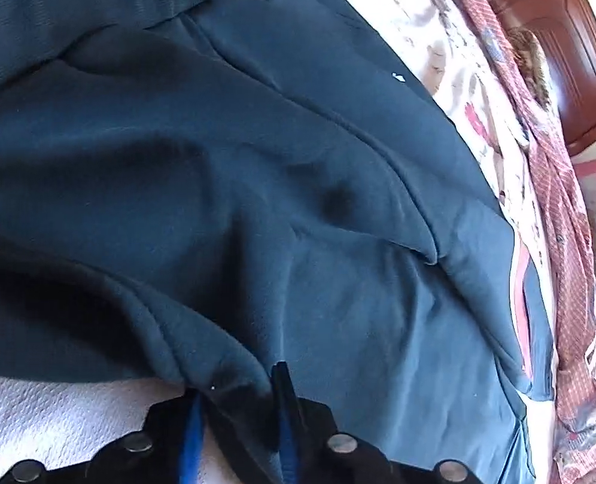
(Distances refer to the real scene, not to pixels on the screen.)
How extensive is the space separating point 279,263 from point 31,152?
0.293 ft

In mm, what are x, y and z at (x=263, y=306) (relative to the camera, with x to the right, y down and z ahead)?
(-11, 21, 119)

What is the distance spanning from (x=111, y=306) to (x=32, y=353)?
2.5 centimetres

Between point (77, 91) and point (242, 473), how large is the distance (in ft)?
0.460

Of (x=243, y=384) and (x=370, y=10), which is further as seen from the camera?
(x=370, y=10)

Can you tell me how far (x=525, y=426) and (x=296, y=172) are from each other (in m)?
0.464

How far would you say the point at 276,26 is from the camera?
6.16 inches

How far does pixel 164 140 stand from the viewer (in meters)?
0.107

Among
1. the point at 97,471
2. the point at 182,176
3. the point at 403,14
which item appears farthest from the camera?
the point at 403,14

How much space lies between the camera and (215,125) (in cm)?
11.7

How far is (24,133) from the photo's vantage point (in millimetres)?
78

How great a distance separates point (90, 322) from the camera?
8.3cm

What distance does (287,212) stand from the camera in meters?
0.141

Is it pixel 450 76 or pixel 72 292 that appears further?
pixel 450 76

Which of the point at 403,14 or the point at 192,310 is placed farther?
the point at 403,14

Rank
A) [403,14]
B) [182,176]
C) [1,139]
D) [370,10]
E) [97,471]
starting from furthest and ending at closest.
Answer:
[403,14]
[370,10]
[182,176]
[1,139]
[97,471]

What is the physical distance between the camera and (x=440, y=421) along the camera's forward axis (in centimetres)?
21.6

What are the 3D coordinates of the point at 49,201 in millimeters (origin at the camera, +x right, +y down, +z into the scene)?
(-66, -13, 83)

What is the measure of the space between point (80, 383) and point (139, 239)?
0.044m

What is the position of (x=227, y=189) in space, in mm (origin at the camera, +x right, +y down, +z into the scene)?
(-23, -17, 119)

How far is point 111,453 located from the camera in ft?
0.190

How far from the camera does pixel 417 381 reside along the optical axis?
201 millimetres

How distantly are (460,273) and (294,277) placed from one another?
0.146m
